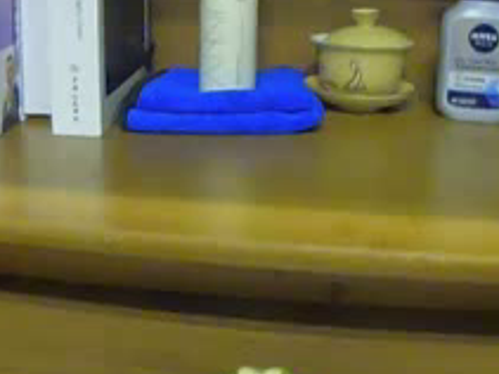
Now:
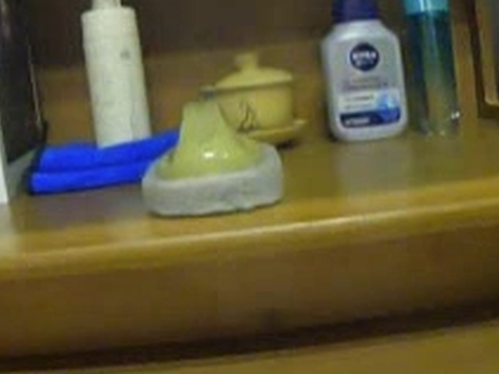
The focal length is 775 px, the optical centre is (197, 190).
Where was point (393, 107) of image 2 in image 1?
out of view
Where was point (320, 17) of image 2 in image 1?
out of view
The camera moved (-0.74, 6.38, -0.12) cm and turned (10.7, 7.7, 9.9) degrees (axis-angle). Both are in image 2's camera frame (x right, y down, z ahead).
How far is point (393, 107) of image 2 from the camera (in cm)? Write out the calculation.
Same point in image 1: out of view, so can't triangulate
Depth by eye: about 59.1 cm
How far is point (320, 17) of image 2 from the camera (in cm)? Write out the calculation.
Same point in image 1: out of view, so can't triangulate
Depth by eye: about 66.7 cm
